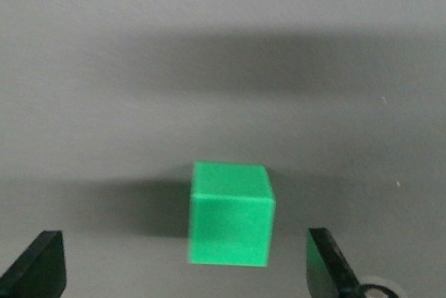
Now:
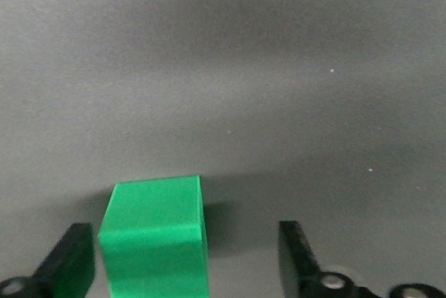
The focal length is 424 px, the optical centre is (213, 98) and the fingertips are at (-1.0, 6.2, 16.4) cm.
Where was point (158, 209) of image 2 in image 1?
[232, 184]
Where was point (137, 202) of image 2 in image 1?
[215, 176]
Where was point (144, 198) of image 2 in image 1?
[220, 174]
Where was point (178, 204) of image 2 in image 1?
[248, 183]
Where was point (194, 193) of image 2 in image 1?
[261, 177]
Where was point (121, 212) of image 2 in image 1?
[203, 181]
